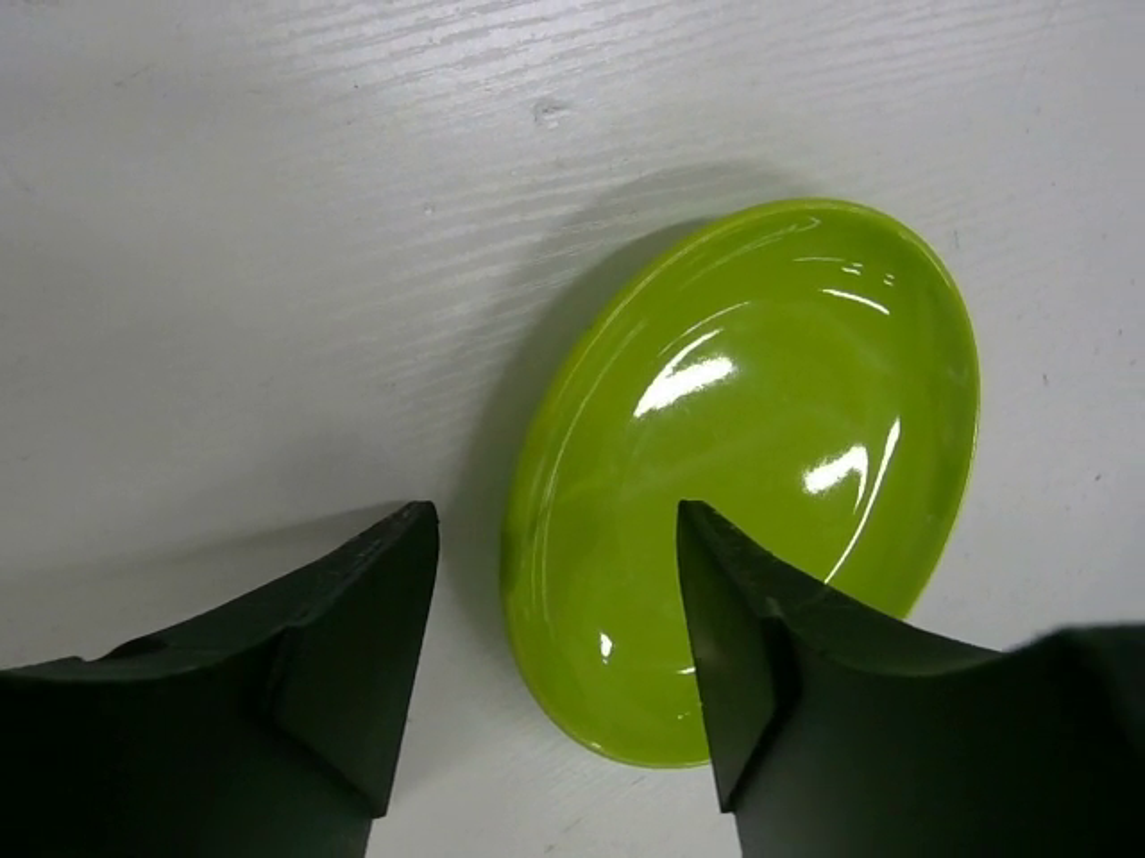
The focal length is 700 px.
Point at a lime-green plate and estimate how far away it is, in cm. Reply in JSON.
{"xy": [780, 376], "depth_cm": 18.1}
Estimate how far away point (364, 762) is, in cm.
10.2
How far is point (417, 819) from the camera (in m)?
0.173
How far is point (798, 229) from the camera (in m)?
0.157
